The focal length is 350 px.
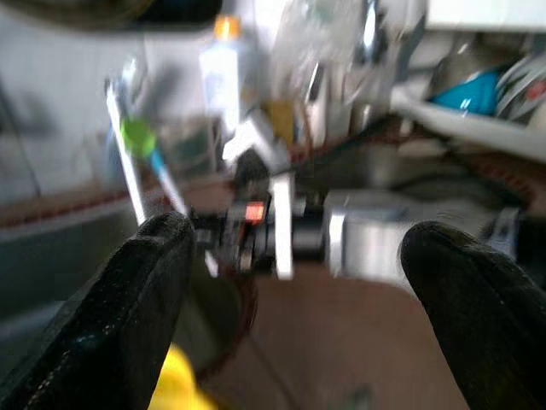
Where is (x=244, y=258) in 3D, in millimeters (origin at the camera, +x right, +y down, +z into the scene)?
(-23, 41, 255)

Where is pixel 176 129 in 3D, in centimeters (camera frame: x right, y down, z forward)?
(-13.7, -10.2, 47.7)

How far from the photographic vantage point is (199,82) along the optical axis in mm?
573

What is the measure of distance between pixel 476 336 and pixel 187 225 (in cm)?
7.6

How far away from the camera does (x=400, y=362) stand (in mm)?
266

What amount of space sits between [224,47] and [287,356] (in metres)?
0.422

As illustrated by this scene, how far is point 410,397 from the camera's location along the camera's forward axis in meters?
0.242

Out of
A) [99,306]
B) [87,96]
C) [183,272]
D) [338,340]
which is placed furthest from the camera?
[87,96]

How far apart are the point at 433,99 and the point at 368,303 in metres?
0.587

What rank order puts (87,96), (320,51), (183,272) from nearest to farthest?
(183,272) → (87,96) → (320,51)

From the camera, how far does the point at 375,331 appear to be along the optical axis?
0.292 meters

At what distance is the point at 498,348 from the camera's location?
6.4cm

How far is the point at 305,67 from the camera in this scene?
0.573m

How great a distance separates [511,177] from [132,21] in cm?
62.7

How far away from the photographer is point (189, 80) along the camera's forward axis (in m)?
0.567

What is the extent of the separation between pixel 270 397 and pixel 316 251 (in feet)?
0.358

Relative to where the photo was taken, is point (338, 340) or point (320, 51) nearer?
point (338, 340)

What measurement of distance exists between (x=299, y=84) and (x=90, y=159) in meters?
0.351

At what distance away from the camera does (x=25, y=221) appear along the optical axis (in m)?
0.450

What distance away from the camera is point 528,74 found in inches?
23.89

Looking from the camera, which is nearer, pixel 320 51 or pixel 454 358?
pixel 454 358

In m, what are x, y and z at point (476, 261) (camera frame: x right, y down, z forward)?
(0.043, 0.013, 0.073)

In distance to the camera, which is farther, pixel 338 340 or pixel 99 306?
pixel 338 340
